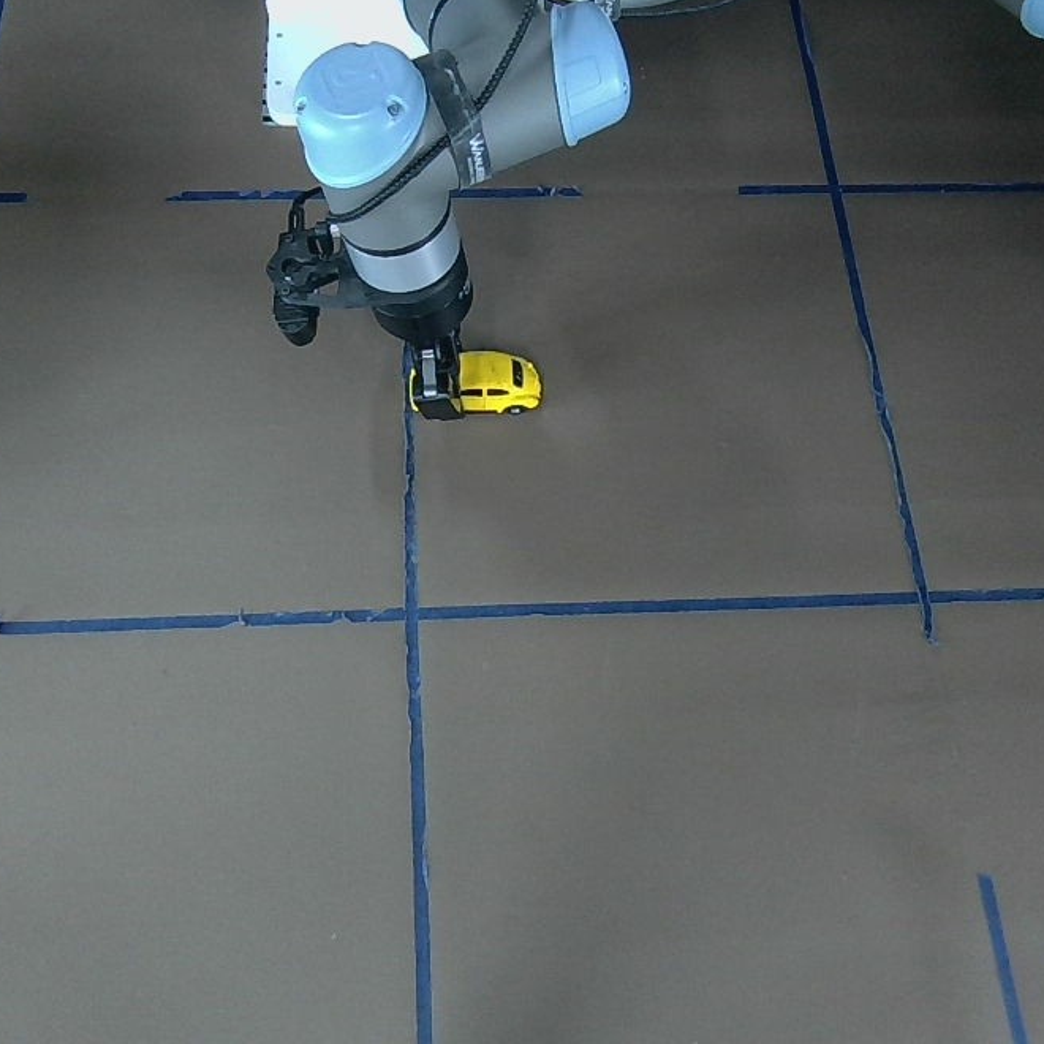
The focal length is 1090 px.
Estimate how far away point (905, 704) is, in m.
0.818
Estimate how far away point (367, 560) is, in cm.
84.9
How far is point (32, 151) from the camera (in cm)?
99.9
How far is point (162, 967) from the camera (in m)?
0.729
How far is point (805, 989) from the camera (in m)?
0.735
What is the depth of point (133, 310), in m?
0.931
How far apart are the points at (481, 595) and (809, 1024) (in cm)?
36.8
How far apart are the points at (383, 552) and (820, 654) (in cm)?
34.6
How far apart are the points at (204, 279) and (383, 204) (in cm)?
35.3
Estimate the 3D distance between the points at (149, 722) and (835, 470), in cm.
57.2
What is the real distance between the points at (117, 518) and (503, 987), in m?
0.449
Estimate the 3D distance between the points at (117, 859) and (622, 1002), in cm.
35.7
